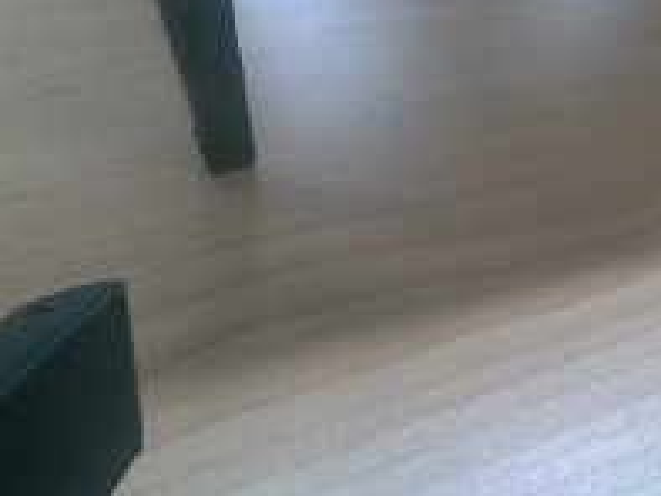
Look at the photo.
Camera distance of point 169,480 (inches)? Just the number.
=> 4
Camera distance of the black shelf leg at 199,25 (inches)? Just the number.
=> 5
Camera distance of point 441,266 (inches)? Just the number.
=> 5
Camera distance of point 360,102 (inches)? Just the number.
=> 7
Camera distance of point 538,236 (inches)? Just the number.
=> 6
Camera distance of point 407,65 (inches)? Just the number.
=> 7
